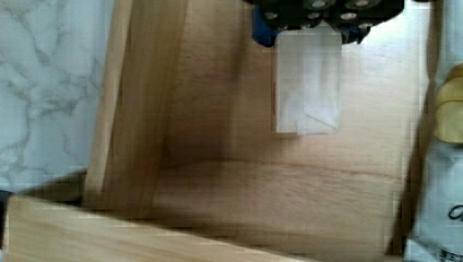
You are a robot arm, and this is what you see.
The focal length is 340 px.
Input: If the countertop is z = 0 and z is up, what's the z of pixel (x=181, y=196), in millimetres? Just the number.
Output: 31
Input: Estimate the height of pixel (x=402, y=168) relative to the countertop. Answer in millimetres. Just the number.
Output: 30
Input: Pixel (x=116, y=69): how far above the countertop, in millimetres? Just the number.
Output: 113
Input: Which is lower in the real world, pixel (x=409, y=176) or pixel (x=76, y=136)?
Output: pixel (x=76, y=136)
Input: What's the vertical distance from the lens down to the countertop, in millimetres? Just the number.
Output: 259
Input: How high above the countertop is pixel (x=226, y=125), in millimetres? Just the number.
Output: 29
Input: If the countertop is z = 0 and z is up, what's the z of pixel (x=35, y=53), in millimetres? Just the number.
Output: 0
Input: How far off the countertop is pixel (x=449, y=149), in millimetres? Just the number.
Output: 56
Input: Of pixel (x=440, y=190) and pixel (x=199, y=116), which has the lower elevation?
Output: pixel (x=199, y=116)
